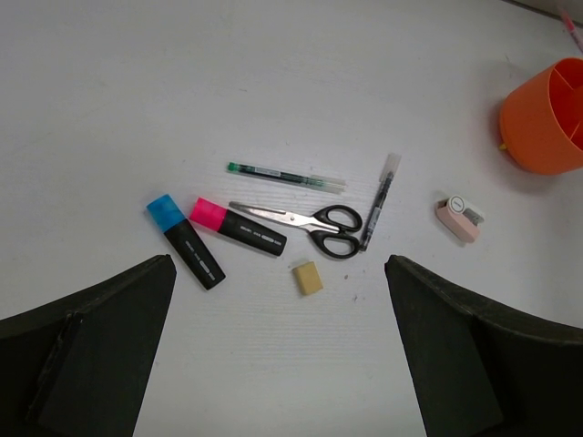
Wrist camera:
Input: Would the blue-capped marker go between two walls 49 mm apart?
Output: Yes
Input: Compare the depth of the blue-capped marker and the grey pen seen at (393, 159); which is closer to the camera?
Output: The blue-capped marker
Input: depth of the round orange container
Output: 457 mm
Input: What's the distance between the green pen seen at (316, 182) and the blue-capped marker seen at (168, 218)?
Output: 172 mm
